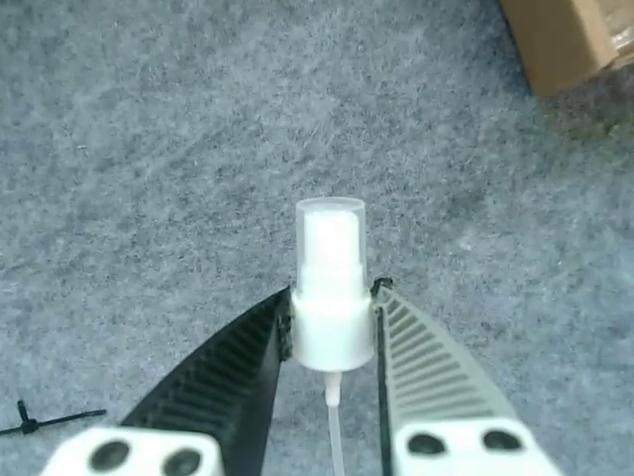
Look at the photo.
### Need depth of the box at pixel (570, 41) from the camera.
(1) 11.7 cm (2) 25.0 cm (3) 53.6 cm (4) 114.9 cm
1

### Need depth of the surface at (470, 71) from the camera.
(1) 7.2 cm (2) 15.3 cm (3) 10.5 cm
2

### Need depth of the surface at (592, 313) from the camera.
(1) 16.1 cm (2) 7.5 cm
1

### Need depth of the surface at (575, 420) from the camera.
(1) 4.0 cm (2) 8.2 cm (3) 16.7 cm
3

